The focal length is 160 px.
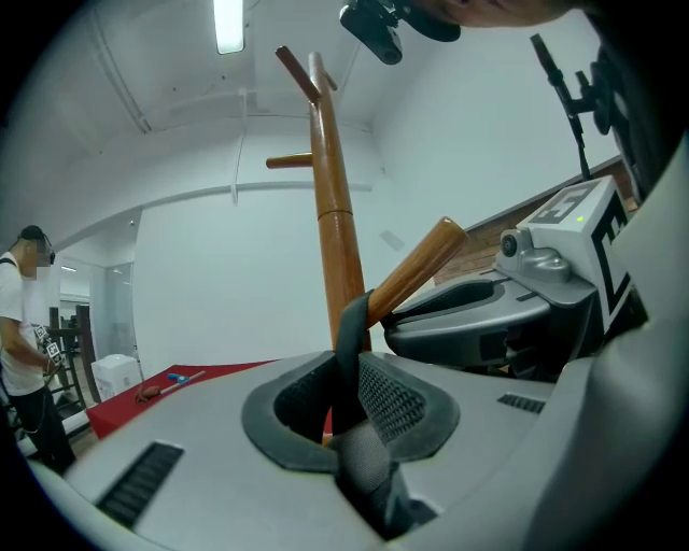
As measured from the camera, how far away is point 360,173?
55.73 inches

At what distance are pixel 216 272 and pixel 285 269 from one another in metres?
0.52

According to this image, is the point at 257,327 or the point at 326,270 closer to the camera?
the point at 326,270

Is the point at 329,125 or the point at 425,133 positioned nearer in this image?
the point at 329,125

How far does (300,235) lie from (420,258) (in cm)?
121.2

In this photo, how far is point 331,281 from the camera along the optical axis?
131 millimetres

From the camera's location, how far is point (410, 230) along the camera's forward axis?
130.7cm

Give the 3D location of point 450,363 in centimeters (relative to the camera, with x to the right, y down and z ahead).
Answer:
(6.4, 5.4, 8.1)

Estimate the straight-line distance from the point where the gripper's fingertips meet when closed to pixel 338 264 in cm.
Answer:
6.6

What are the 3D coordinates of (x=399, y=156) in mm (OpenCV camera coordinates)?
(485, -1033, 1212)

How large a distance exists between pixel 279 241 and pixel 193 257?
0.69 meters

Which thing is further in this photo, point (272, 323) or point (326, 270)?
point (272, 323)

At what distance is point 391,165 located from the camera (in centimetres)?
134.1

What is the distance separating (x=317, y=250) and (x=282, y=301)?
0.46m

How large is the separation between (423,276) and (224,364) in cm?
140.9

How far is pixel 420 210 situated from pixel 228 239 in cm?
147.5

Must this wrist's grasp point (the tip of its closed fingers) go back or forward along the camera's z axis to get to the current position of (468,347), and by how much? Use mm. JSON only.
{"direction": "back", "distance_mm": 36}

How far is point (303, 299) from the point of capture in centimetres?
116.0

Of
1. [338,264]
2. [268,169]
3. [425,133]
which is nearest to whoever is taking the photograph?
[338,264]

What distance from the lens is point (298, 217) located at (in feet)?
4.01

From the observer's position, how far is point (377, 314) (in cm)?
11.4

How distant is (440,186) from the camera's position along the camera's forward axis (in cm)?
94.0

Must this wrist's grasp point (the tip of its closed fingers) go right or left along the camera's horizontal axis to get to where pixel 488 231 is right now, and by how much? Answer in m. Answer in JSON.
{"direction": "right", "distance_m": 0.883}

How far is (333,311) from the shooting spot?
0.13 m

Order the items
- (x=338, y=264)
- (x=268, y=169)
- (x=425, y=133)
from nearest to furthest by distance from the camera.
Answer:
(x=338, y=264), (x=425, y=133), (x=268, y=169)

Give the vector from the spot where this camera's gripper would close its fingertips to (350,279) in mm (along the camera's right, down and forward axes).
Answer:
(-3, -50, 19)

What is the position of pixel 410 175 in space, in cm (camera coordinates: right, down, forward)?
(54.1, -80.6, 116.8)
